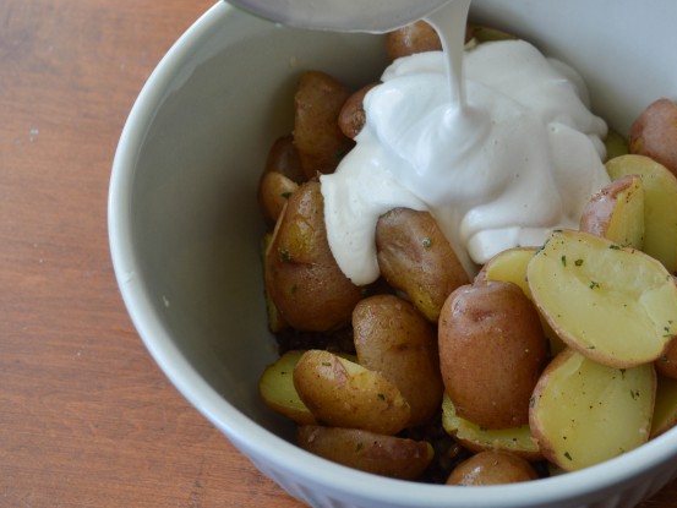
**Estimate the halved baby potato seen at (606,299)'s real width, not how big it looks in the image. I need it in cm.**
3.9 centimeters

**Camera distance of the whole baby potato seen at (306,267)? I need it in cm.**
61.0 centimeters

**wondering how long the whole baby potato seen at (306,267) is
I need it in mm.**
52 millimeters

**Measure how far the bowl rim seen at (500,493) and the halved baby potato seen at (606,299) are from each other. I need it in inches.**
3.7 inches

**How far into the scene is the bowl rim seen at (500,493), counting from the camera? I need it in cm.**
48.8 centimeters

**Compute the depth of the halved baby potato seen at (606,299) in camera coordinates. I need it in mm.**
559 millimeters

